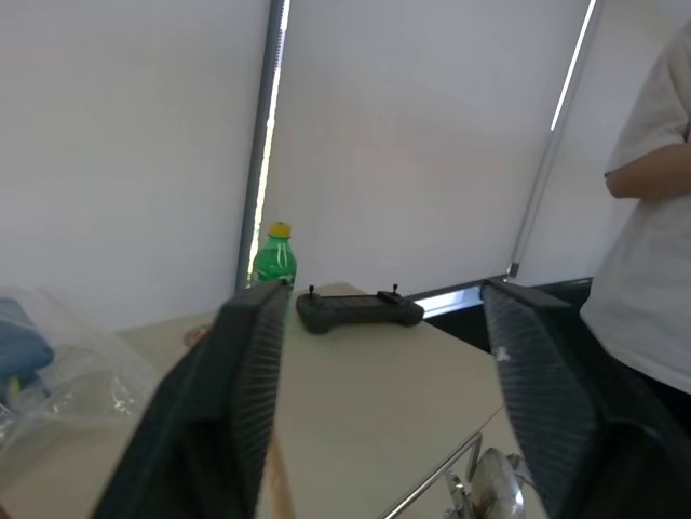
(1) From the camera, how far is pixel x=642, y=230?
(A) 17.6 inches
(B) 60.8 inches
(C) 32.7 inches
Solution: C
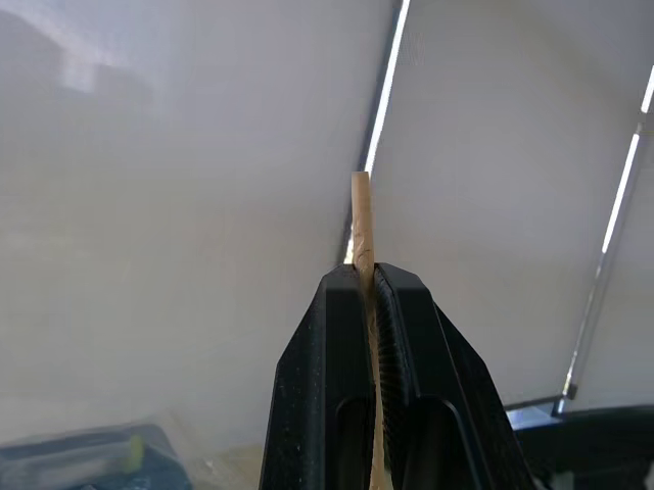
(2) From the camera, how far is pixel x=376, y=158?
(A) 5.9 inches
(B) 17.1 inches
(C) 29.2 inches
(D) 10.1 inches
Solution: C
